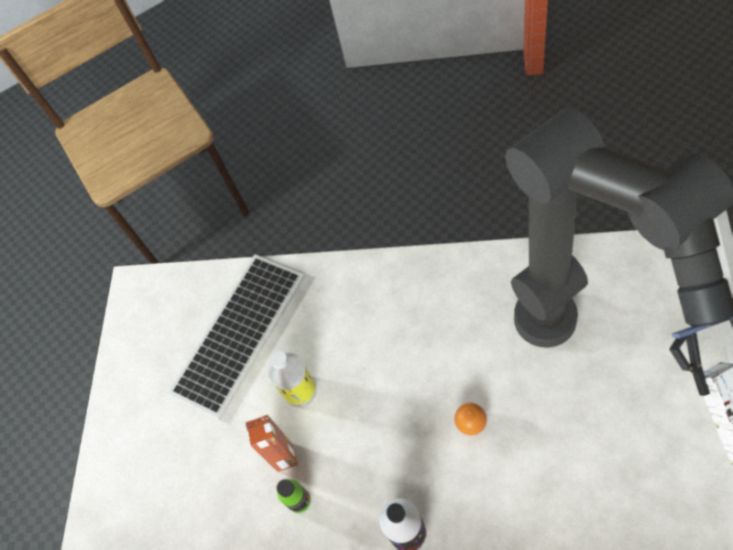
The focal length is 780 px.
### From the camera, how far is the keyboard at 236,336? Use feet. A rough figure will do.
5 feet

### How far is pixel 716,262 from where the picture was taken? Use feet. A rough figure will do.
3 feet

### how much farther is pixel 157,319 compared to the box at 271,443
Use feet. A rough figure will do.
1 foot

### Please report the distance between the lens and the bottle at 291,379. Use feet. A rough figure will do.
5 feet

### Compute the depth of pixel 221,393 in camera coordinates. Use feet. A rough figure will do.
5 feet

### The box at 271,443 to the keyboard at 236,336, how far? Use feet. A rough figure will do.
1 foot

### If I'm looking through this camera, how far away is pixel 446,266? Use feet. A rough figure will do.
5 feet

